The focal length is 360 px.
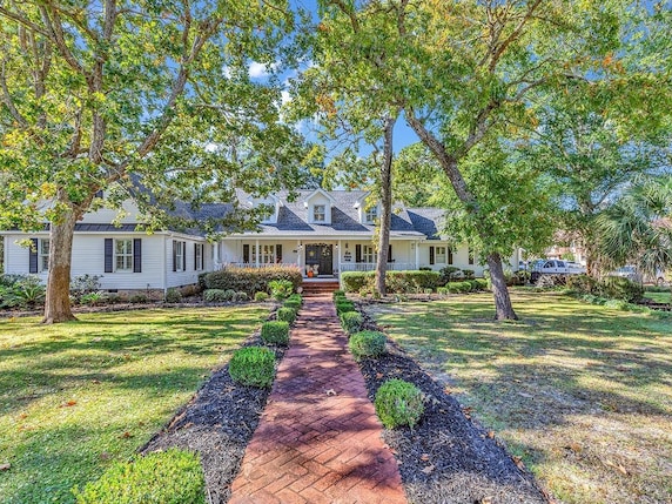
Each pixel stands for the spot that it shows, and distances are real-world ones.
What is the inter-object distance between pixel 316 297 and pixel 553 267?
73.1 feet

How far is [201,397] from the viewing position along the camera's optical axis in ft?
14.6

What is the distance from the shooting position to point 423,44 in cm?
929

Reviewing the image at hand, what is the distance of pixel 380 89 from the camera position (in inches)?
317

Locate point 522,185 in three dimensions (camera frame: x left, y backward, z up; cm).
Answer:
(-522, -990, 188)

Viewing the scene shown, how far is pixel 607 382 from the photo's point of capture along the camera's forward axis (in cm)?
506

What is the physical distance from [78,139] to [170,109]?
3.51 metres

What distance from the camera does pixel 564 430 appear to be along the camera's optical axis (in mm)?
3618

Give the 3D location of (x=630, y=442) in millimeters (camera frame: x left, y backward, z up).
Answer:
(-2831, -3369, -1830)

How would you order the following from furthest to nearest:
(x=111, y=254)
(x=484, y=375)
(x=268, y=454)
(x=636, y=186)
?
(x=111, y=254), (x=636, y=186), (x=484, y=375), (x=268, y=454)

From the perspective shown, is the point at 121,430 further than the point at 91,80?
No

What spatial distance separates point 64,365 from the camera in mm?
6184

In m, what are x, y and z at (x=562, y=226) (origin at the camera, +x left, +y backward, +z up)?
(-10.35, -16.10, 1.18)

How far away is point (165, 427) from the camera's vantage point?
12.5 feet

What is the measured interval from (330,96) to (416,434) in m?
8.86

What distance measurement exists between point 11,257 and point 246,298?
32.6 ft

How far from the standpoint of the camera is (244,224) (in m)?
13.0

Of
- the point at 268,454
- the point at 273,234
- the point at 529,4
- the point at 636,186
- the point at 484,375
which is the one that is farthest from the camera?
the point at 273,234

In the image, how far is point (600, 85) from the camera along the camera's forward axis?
7.67 m

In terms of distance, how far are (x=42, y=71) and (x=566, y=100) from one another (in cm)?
1405

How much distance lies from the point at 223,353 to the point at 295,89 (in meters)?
6.90

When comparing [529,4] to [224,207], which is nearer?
[529,4]

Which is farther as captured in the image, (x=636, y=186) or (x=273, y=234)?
(x=273, y=234)
